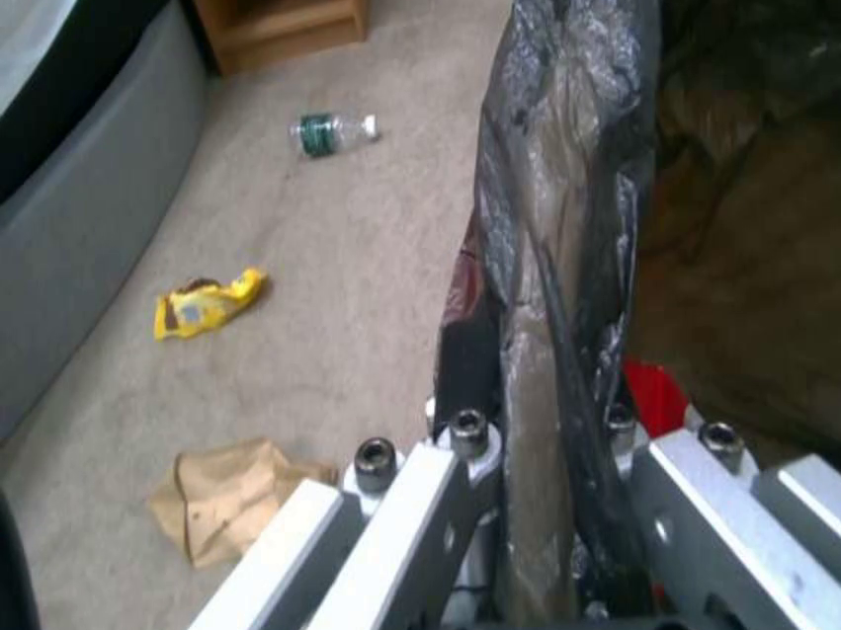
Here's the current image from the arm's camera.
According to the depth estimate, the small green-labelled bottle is 0.998 m from the camera.
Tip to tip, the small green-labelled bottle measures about 0.179 m.
